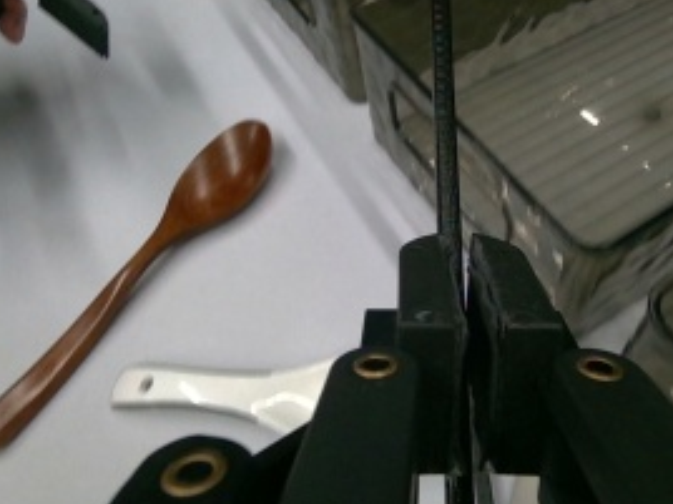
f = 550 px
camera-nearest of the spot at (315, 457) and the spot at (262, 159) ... spot at (315, 457)
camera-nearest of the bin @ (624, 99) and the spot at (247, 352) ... spot at (247, 352)
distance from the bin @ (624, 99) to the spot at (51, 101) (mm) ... 338
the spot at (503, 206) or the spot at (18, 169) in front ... spot at (503, 206)
